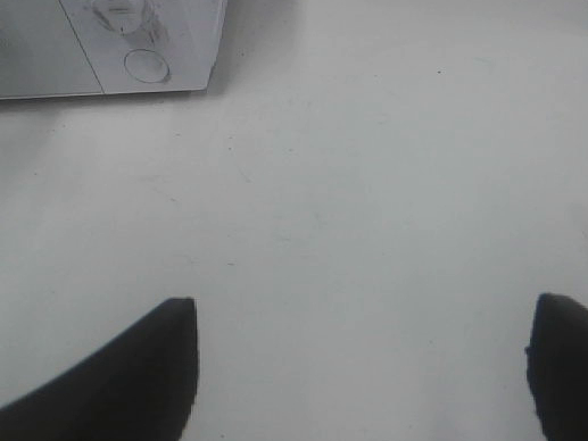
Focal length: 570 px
Relative to the end effector, the round button at pixel x=145, y=66 falls on the left.
From the fingertips, the distance to the microwave at pixel x=105, y=15 comes to 40.4 cm.
In this image, the depth of the round button at pixel x=145, y=66 is roughly 49.1 cm.
